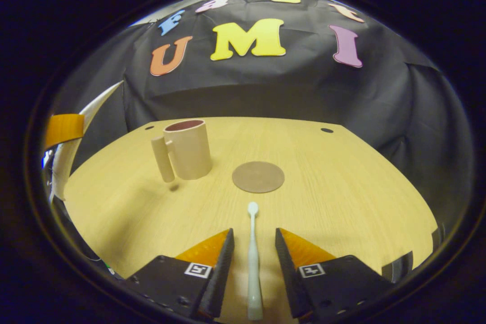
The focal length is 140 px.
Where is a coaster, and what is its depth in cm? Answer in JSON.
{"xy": [258, 177], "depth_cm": 25.1}
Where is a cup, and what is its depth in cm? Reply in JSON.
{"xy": [186, 148], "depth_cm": 20.6}
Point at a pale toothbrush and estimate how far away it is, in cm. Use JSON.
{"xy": [253, 256], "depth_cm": 12.1}
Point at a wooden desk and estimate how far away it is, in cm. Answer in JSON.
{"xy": [350, 189], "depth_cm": 21.7}
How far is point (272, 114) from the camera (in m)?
0.623
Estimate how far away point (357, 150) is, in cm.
36.2
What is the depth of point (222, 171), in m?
0.269
